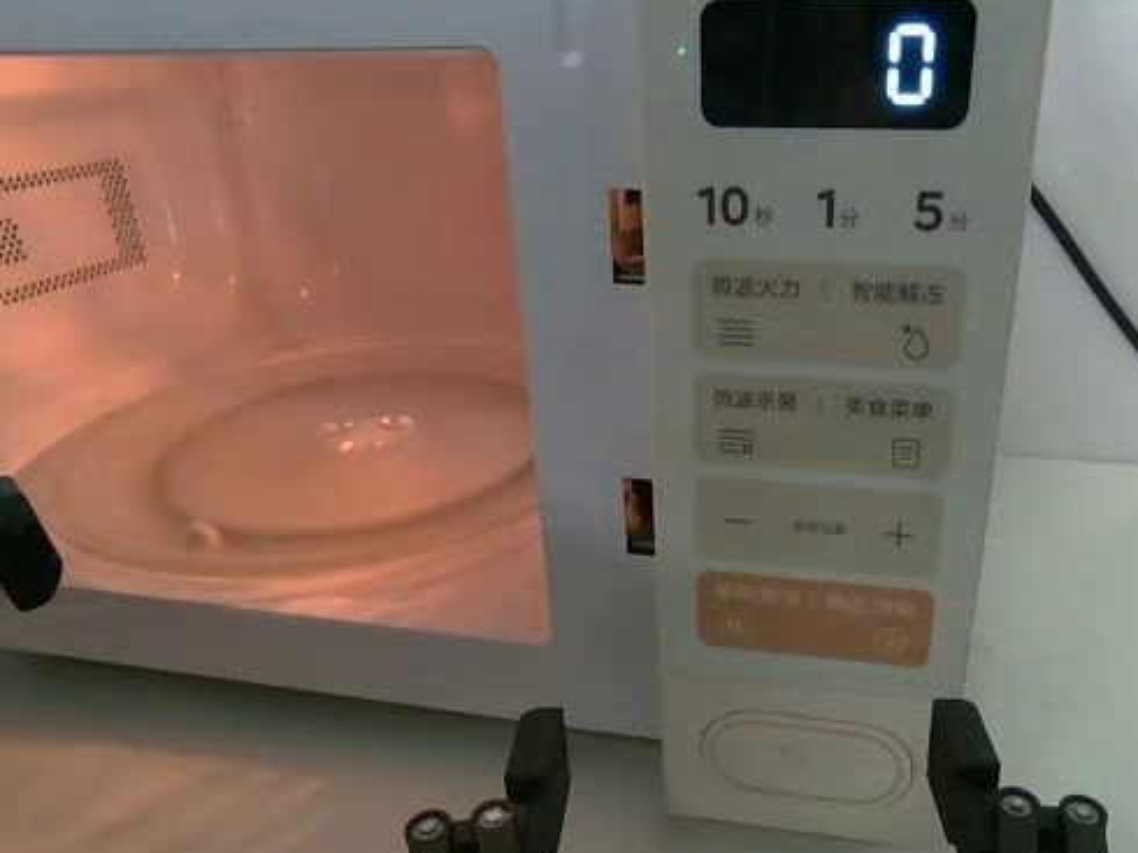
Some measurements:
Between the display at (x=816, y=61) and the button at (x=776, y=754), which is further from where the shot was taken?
the button
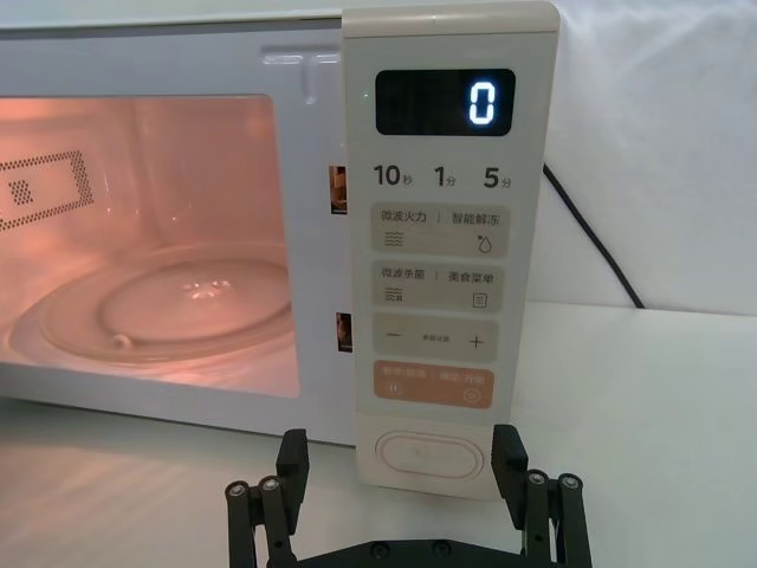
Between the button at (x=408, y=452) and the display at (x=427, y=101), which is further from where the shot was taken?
the button
